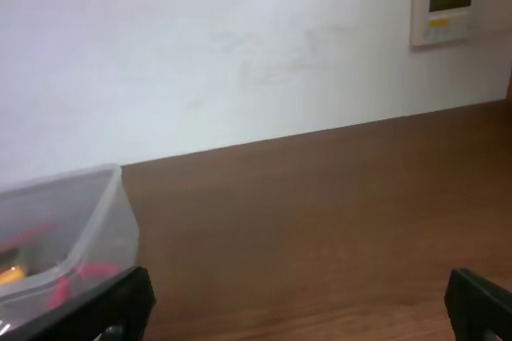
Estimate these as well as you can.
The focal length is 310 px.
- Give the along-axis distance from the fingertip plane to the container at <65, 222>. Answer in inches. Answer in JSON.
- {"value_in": 9.6}
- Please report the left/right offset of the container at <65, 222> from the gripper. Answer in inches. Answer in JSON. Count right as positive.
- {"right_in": -11.4}
